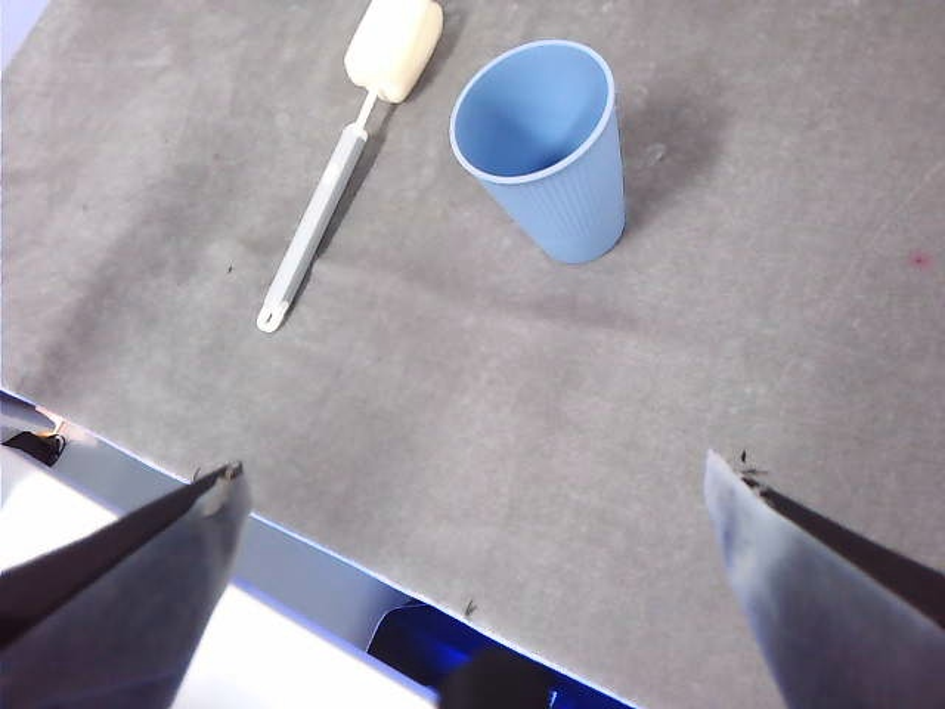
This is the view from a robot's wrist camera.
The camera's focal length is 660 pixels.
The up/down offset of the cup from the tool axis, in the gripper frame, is 2.3 inches up.
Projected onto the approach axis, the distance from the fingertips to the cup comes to 11.4 inches.
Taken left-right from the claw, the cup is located 1.1 inches to the right.
